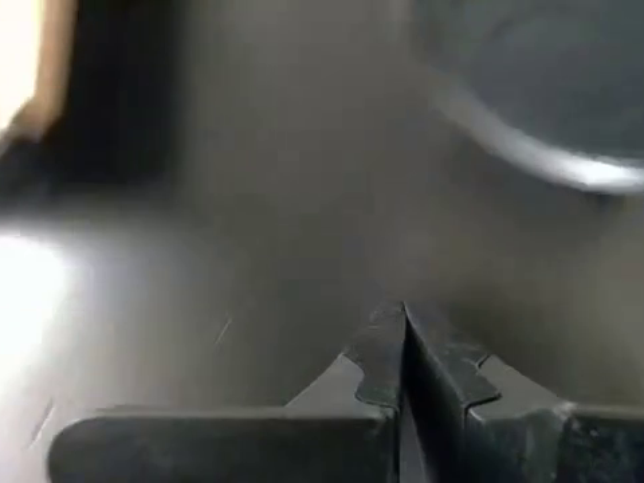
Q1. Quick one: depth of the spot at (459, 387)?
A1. 6.2 centimetres

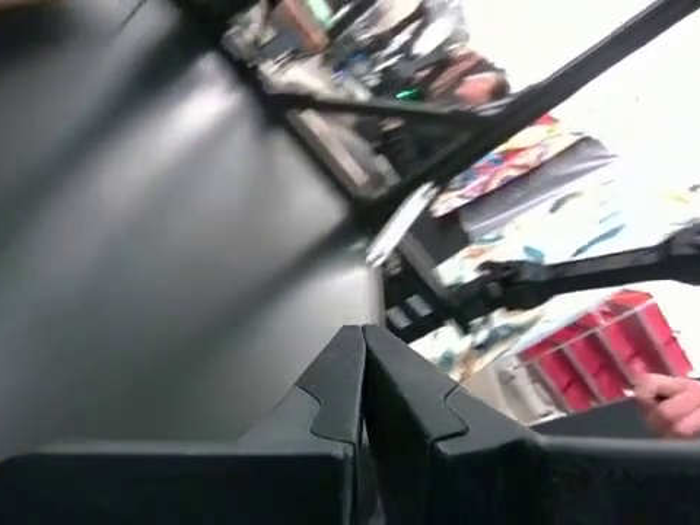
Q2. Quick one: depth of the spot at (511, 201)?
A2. 358.0 centimetres

